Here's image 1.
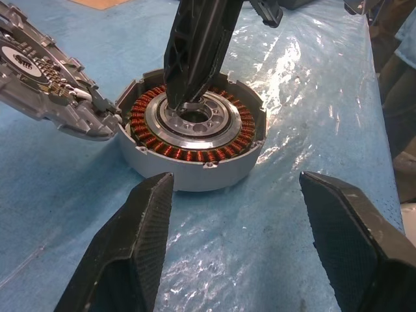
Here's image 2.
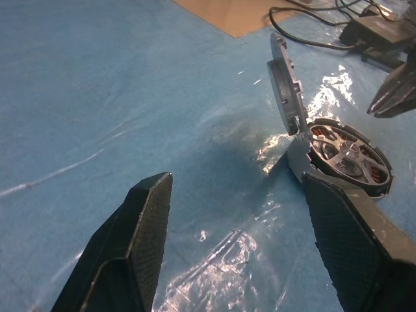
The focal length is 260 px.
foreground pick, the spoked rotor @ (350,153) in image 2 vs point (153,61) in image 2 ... the spoked rotor @ (350,153) in image 2
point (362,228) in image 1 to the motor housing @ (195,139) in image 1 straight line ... 100 mm
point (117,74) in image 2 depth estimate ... 274 mm
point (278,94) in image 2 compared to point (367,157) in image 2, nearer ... point (278,94) in image 2
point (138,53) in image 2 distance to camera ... 311 mm
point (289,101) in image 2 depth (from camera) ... 177 mm
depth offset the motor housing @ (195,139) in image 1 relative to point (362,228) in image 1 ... 83 mm
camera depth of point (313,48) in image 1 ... 341 mm
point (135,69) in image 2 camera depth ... 288 mm
